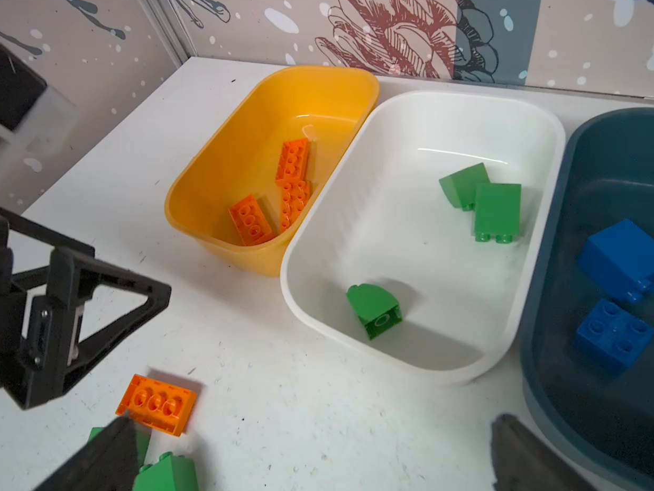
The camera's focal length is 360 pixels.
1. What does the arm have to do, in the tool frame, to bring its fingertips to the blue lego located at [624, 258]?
211 mm right, 37 mm down, 141 mm forward
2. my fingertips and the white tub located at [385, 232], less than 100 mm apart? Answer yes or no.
no
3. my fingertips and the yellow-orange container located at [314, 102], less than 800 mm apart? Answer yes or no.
yes
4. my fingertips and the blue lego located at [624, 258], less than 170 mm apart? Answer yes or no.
no
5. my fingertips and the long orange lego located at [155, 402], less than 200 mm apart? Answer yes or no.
no
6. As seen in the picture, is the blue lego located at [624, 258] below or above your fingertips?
above
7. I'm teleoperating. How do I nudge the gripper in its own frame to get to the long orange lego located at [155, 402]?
133 mm left, 173 mm down, 148 mm forward
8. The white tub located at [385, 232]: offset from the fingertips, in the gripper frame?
71 mm right, 70 mm down, 241 mm forward
